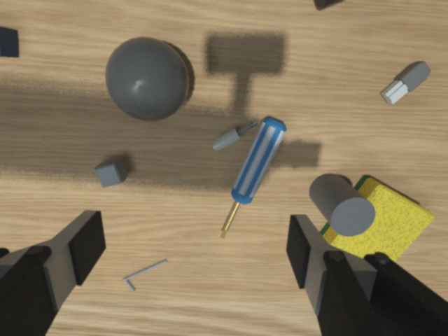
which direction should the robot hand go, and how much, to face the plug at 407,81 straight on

160 mm right, 61 mm up

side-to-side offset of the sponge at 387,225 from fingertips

162 mm right

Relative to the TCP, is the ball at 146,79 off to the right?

no

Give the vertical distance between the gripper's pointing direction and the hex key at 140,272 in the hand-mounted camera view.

130 mm down

